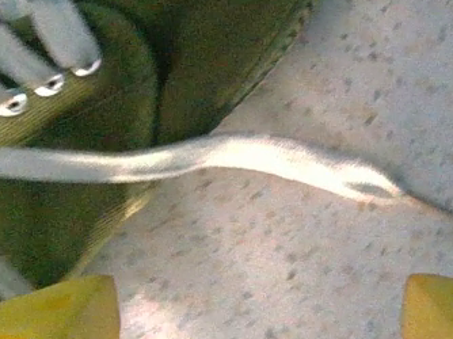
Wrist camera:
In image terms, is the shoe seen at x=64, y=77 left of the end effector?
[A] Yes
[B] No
[A]
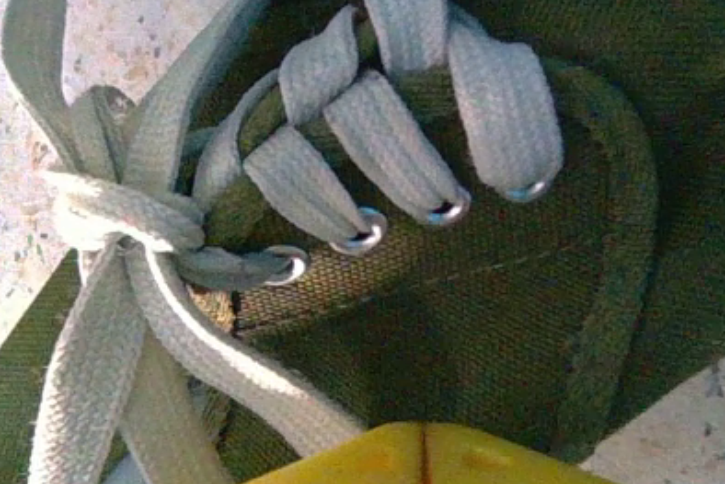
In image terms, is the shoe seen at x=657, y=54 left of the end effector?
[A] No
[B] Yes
[A]
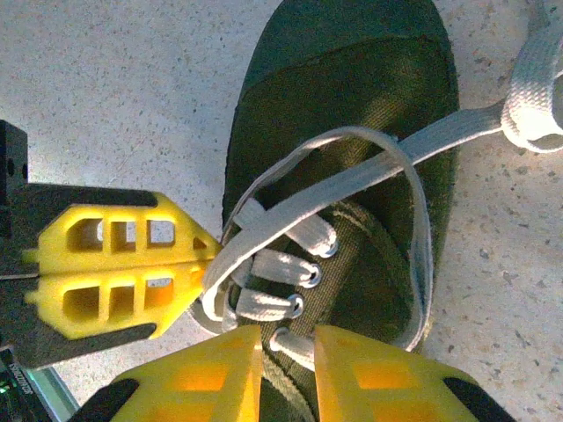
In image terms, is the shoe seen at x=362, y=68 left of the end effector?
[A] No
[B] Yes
[A]
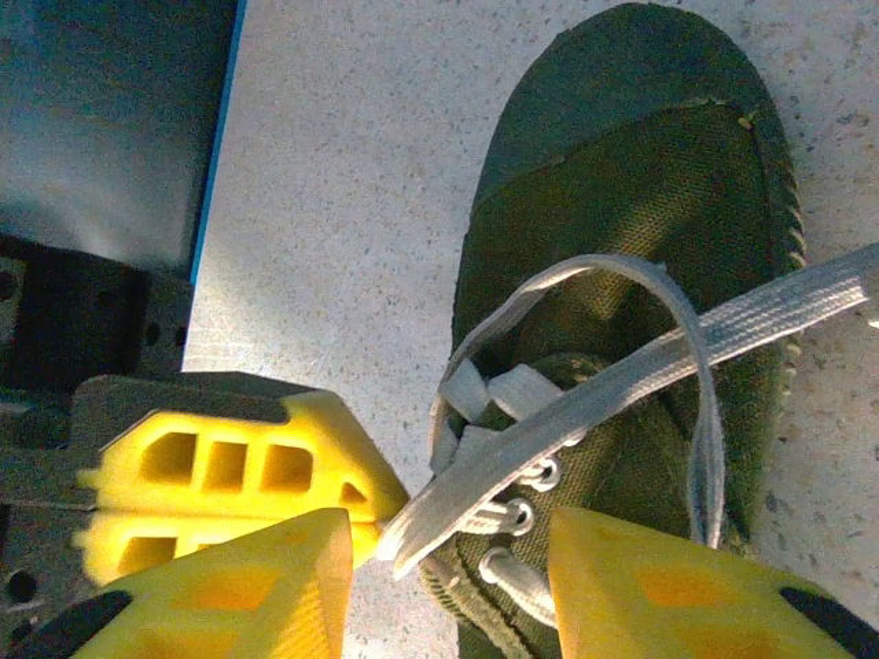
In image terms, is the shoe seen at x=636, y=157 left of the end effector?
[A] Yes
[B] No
[B]
